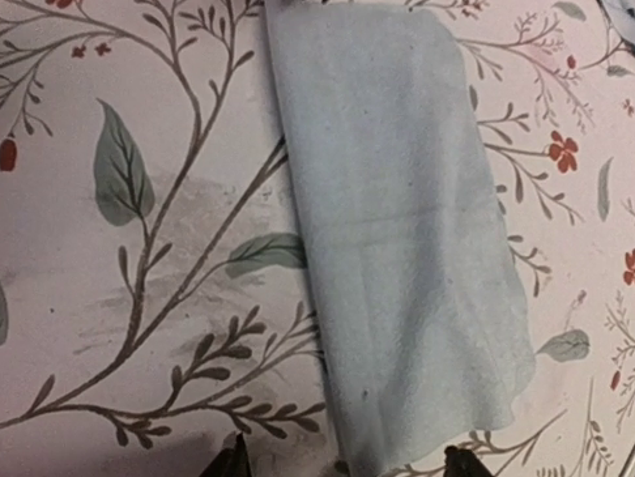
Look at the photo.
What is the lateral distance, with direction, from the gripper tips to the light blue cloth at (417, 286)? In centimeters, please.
right 2.0 cm

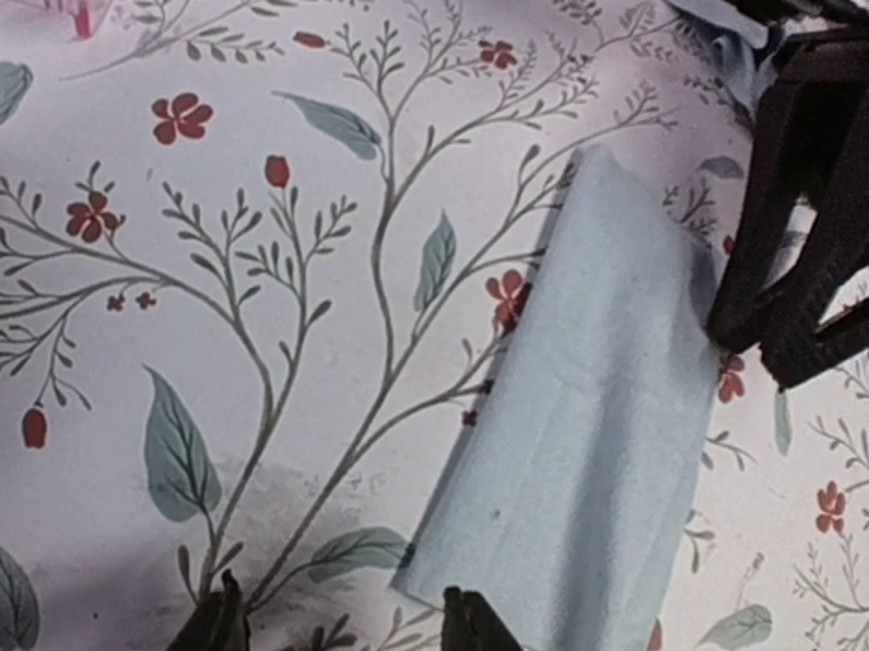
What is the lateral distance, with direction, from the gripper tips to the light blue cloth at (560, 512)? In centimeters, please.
right 5.0 cm

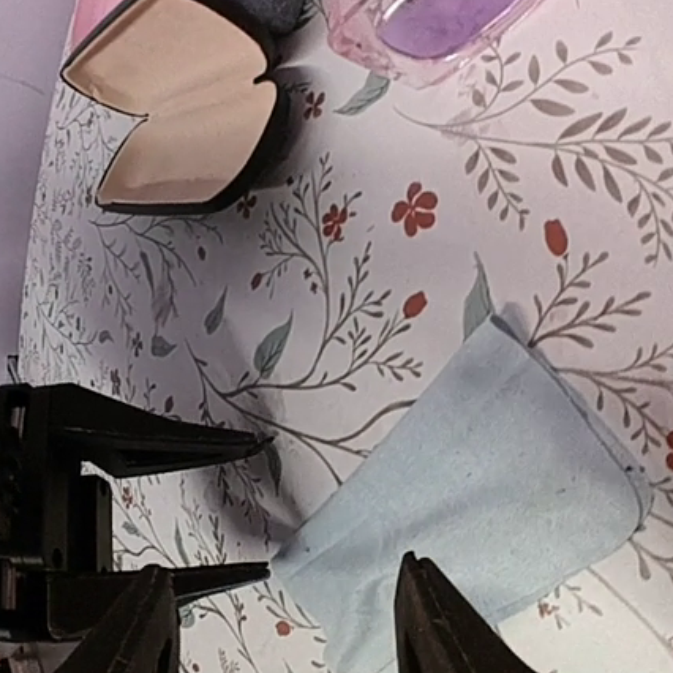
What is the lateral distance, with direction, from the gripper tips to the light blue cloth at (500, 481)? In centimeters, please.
right 5.8 cm

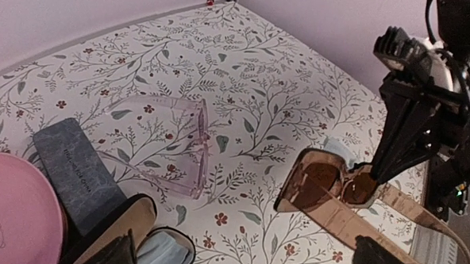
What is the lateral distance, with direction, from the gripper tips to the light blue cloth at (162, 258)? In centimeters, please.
left 8.3 cm

